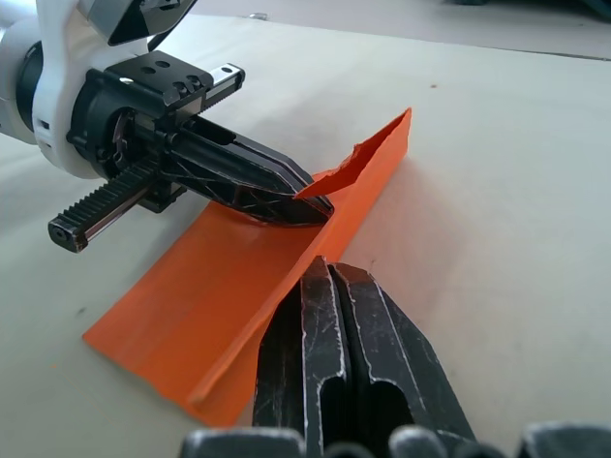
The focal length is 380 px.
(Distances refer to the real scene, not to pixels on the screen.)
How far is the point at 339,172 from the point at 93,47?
10.9cm

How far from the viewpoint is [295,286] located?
0.078 metres

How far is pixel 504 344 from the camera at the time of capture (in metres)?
0.120

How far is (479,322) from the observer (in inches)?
4.98

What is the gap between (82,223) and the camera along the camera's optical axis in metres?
0.132

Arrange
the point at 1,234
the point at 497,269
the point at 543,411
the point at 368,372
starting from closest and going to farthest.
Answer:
the point at 368,372, the point at 543,411, the point at 497,269, the point at 1,234

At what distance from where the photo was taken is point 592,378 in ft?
0.362

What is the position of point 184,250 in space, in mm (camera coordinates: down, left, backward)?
(10, 57, -177)

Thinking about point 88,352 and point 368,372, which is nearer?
point 368,372

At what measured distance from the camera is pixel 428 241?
154 millimetres

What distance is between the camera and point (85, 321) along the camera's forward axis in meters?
0.159

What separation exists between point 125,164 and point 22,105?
0.059 meters

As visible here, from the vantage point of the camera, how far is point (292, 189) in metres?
0.151

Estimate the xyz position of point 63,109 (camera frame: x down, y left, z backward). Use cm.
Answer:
(-4.7, 9.6, -14.8)

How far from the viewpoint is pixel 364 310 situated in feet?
0.232

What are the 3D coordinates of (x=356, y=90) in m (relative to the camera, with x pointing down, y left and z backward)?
(-0.091, -0.034, -0.248)

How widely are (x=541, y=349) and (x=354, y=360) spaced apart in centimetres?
8.8

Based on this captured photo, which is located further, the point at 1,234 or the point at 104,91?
the point at 1,234

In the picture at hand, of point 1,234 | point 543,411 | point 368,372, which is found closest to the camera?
point 368,372

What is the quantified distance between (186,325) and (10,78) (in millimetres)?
133

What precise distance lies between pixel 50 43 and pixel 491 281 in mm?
184

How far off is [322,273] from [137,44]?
5.59 inches

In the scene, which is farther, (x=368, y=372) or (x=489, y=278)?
(x=489, y=278)
